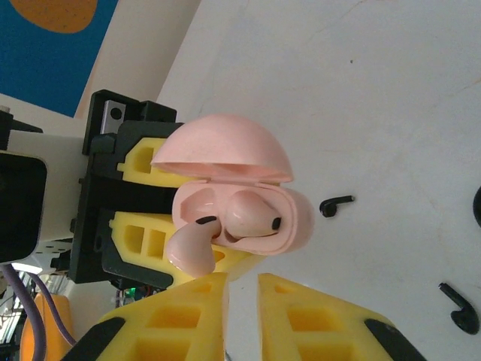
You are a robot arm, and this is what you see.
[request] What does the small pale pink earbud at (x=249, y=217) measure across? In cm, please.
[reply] Approx. 1.5 cm
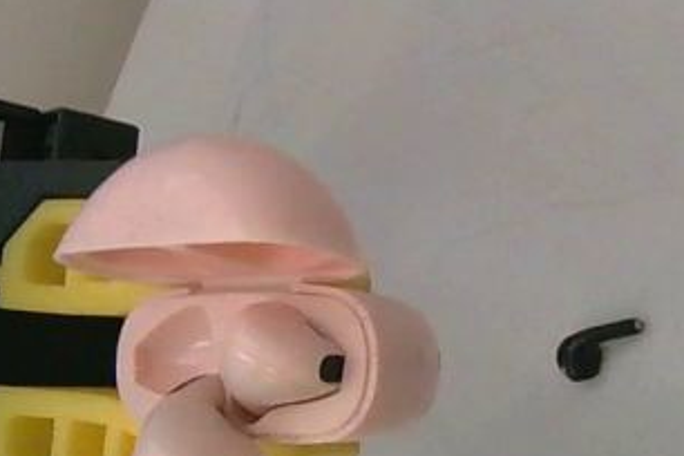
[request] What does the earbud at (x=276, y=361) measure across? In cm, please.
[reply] Approx. 1.4 cm
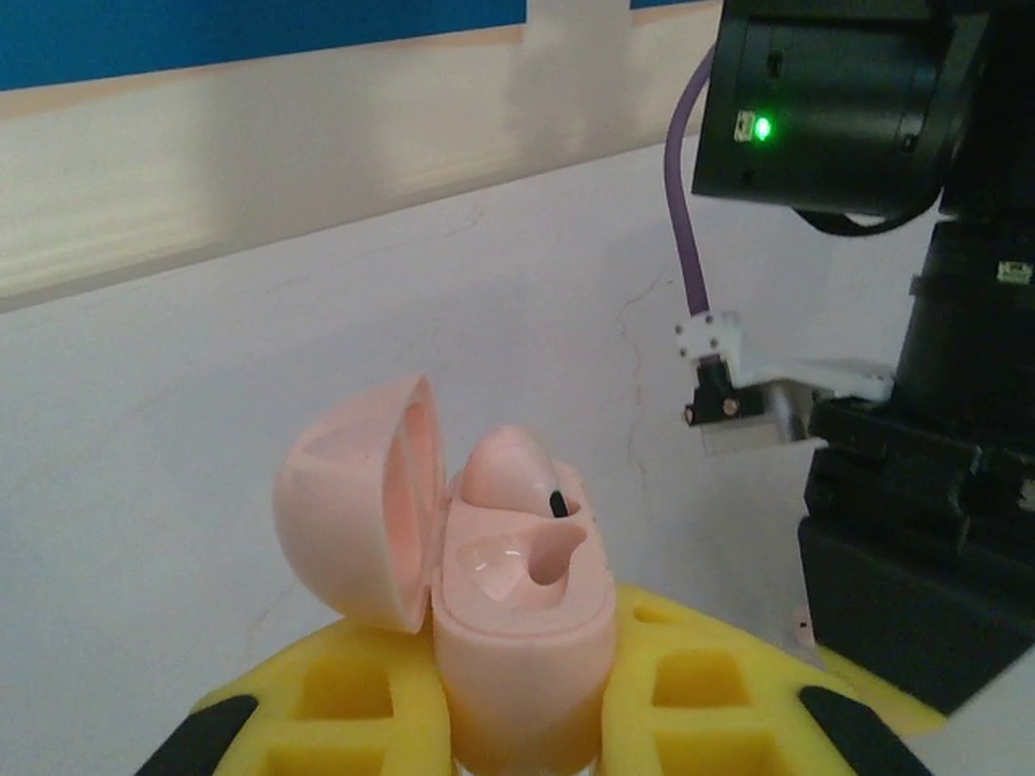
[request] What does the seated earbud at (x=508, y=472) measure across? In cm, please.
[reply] Approx. 1.3 cm
